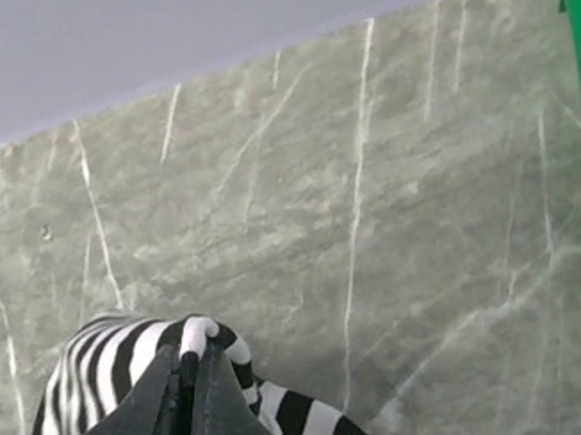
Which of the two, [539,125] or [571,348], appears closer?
[571,348]

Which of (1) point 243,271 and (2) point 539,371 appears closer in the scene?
(2) point 539,371

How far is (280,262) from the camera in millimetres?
473

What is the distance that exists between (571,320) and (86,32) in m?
0.358

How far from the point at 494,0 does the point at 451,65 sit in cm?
5.1

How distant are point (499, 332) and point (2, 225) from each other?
1.252 feet

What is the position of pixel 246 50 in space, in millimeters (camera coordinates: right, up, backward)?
(-33, 122, -527)

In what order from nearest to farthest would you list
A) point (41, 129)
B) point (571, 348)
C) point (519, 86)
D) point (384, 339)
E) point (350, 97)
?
point (571, 348), point (384, 339), point (519, 86), point (350, 97), point (41, 129)

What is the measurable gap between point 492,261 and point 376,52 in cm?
16.7

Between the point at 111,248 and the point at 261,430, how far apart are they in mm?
437

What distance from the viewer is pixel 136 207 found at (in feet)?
1.699

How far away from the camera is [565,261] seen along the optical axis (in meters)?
0.426

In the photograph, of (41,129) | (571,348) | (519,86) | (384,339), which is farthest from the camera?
(41,129)

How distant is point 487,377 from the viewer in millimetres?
416

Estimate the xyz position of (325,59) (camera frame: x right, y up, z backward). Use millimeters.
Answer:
(23, 111, -512)

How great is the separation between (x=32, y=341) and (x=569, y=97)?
40.3cm

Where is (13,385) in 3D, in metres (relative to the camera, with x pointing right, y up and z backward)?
(-0.208, -0.126, -0.499)

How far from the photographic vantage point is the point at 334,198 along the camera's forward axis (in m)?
0.477

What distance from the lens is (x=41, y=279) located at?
0.522 m

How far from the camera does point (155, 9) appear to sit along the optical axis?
1.548ft

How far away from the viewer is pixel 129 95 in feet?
1.800

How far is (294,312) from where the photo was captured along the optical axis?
459 mm

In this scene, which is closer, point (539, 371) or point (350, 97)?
point (539, 371)
